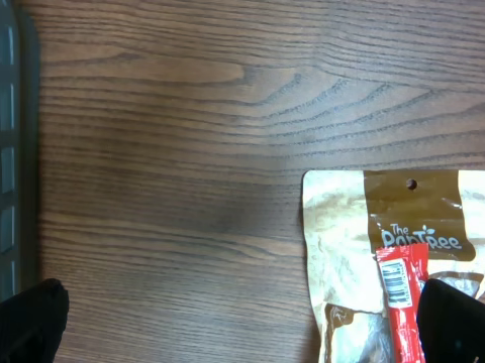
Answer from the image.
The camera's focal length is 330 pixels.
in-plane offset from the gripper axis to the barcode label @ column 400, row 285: 11.2 centimetres right, 8.9 centimetres down.
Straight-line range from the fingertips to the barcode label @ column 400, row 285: 17.3 centimetres.
